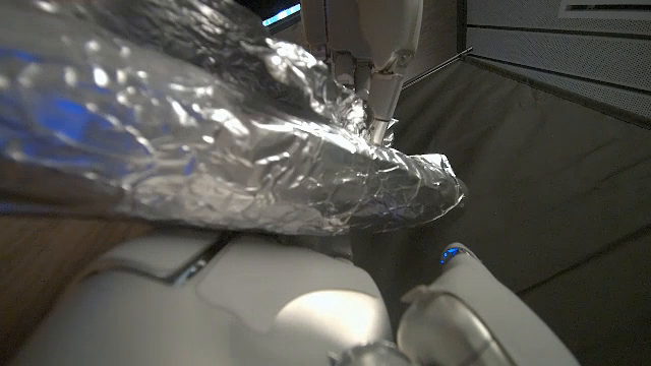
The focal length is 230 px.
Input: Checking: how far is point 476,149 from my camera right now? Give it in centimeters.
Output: 59.7cm
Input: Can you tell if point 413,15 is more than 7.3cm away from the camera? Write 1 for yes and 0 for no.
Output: 1
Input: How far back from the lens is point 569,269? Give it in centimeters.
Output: 37.1cm
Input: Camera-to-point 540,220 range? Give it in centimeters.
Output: 43.8cm
